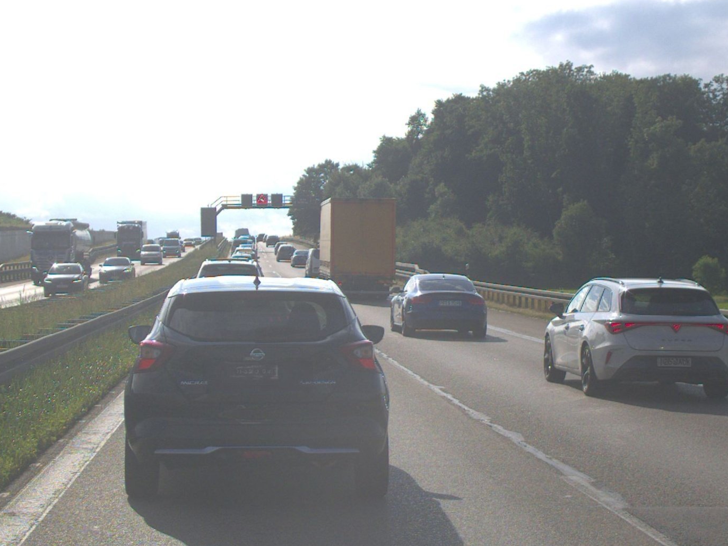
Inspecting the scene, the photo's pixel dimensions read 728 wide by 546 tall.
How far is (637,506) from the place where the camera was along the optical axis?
39.6 feet

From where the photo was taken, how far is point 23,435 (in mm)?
13928

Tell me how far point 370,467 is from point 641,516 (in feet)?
5.64

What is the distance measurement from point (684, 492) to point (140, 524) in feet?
13.2

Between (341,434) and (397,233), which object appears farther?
(397,233)

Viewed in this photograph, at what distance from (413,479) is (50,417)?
12.9ft

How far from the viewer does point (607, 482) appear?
13195 mm

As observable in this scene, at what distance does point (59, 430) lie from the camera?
15665 mm

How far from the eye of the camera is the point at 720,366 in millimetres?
20905

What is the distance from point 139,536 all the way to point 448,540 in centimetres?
177

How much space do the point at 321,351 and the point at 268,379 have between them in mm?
380

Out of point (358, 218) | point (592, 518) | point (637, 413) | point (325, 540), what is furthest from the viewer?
point (358, 218)

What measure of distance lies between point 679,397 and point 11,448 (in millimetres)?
10745

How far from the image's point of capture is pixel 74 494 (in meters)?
12.2

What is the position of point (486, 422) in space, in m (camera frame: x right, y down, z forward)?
(1.22, 1.49, 18.21)

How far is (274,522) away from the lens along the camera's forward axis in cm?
1098

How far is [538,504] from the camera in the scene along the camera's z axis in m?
11.9

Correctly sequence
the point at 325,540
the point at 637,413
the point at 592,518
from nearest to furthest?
1. the point at 325,540
2. the point at 592,518
3. the point at 637,413

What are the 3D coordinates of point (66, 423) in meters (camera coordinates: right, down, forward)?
(-2.70, 1.36, 16.43)

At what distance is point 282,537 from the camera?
34.1 feet

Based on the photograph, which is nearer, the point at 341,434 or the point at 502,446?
the point at 341,434

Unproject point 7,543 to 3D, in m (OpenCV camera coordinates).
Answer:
(-1.98, 1.49, 10.06)

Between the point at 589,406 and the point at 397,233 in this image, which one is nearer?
the point at 589,406
